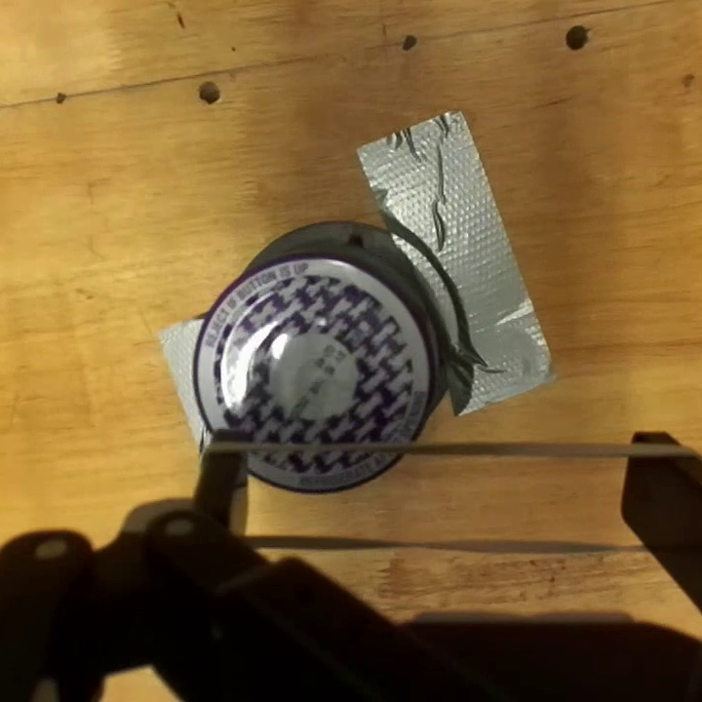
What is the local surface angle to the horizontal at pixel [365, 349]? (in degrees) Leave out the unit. 7
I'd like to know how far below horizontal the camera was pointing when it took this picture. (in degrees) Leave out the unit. 84
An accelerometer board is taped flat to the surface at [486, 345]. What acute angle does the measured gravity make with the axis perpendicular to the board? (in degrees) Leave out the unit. 2
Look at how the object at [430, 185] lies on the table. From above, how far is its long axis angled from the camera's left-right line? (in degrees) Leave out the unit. 69
